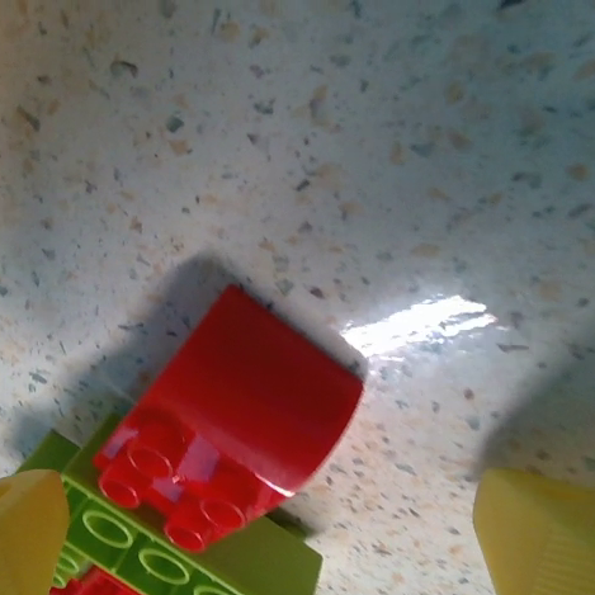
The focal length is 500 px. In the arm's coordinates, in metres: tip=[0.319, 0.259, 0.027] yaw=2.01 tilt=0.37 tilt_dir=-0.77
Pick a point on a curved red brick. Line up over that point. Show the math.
Curved red brick: pixel (246, 393)
Going straight down, the gripper lands at: (269, 494)
Error right in the picture ≈ -0.006 m
Error up in the picture ≈ 0.020 m
Picture right, in the arm's axes = (cos(yaw), sin(yaw)) = (cos(2.01), sin(2.01)) = (-0.425, 0.905)
Picture up, in the arm's axes = (-sin(yaw), cos(yaw)) = (-0.905, -0.425)
Move = error right × picture right + error up × picture up = -0.006 × (-0.425, 0.905) + 0.020 × (-0.905, -0.425) = (-0.016, -0.014) m
Goal = tip + move = (0.319, 0.259) + (-0.016, -0.014) = (0.303, 0.245) m
Length of the move = √((-0.016)² + (-0.014)²) = 0.021 m
Lined up before moving (within 0.02 m)? 0.021 ≥ 0.02, so no
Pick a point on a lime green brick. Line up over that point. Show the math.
Lime green brick: pixel (171, 558)
Going straight down, the gripper lands at: (269, 494)
Error right in the picture ≈ -0.022 m
Error up in the picture ≈ -0.028 m
Picture right, in the arm's axes = (cos(yaw), sin(yaw)) = (cos(2.01), sin(2.01)) = (-0.425, 0.905)
Picture up, in the arm's axes = (-sin(yaw), cos(yaw)) = (-0.905, -0.425)
Move = error right × picture right + error up × picture up = -0.022 × (-0.425, 0.905) + (-0.028) × (-0.905, -0.425) = (0.035, -0.008) m
Goal = tip + move = (0.319, 0.259) + (0.035, -0.008) = (0.354, 0.251) m
Length of the move = √(0.035² + (-0.008)²) = 0.036 m
Lined up before moving (within 0.02 m)? 0.036 ≥ 0.02, so no
